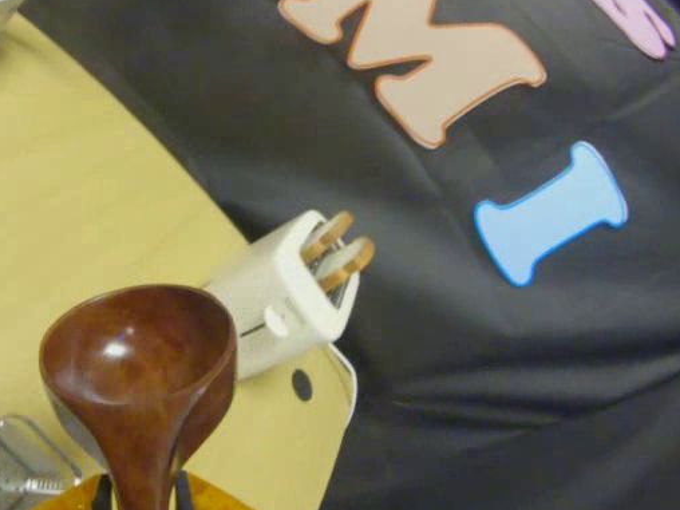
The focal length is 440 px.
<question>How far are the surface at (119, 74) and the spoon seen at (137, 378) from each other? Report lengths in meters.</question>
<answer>0.778m</answer>
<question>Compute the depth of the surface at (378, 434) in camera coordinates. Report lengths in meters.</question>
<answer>It's roughly 0.890m from the lens.</answer>
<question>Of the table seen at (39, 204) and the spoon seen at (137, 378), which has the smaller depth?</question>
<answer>Looks like the spoon.</answer>
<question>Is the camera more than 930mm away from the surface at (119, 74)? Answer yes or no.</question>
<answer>no</answer>
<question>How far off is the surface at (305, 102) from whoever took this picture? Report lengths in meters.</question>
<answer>Roughly 0.667m from the viewpoint.</answer>
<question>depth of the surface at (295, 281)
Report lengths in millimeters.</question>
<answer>Maybe 406mm.</answer>
